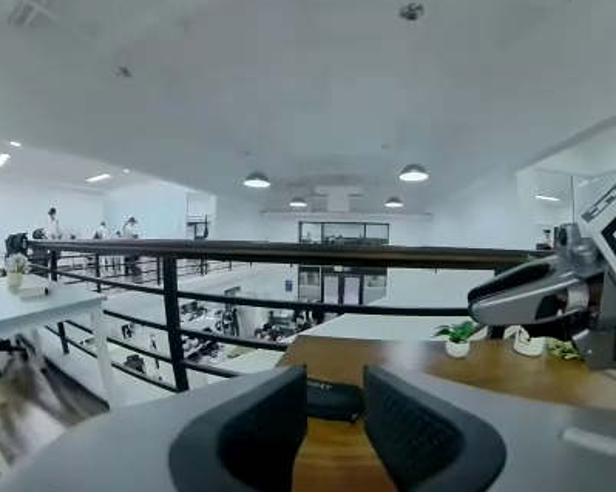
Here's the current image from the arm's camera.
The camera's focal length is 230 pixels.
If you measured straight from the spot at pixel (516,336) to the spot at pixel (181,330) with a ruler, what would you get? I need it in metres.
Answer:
1.274 metres
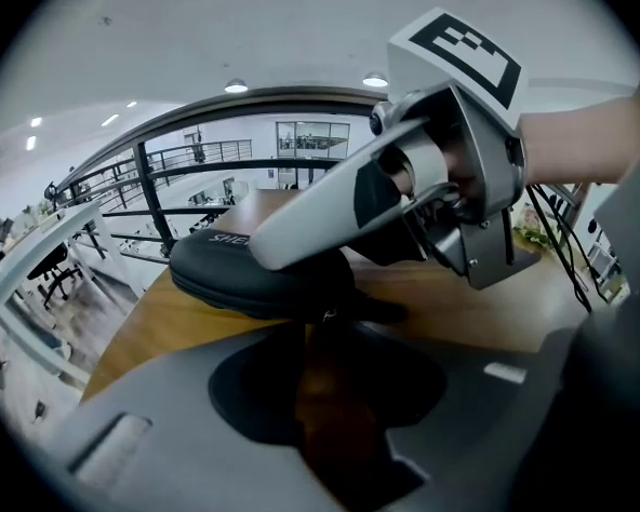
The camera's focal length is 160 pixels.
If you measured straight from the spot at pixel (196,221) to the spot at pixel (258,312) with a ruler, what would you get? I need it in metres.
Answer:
5.029 metres
